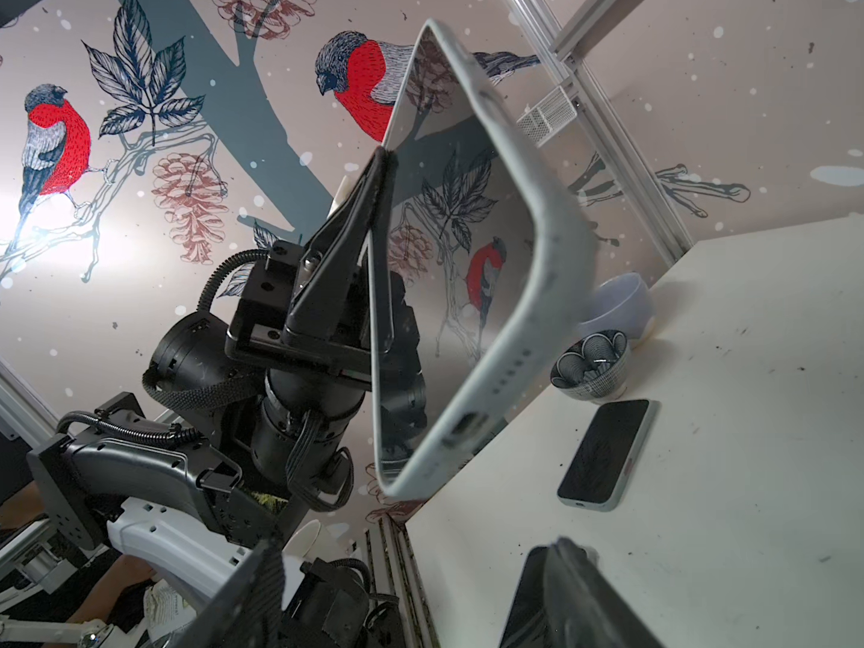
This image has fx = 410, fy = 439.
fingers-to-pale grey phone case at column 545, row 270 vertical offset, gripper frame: 69mm up
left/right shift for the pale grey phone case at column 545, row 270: 18mm to the right
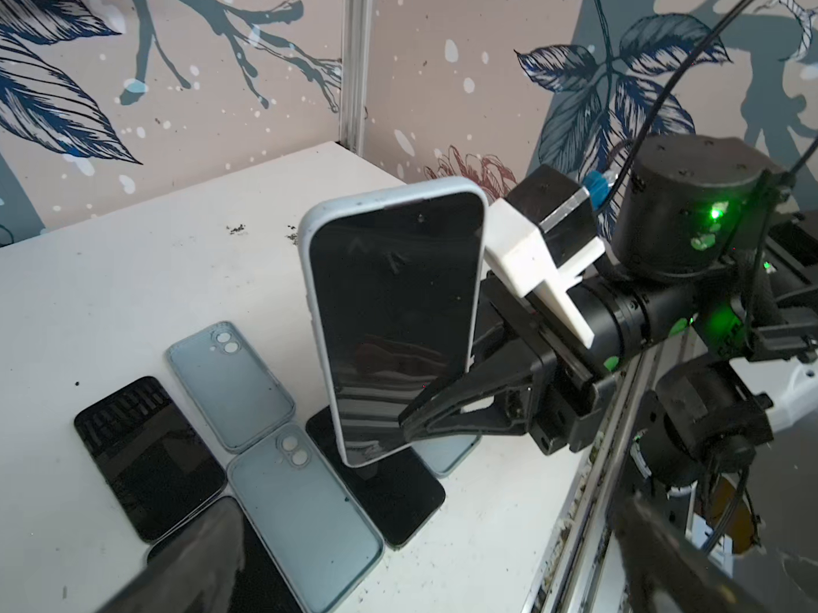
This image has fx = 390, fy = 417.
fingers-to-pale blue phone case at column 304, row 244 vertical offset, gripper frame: 43mm up
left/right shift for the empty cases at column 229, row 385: 208mm to the left
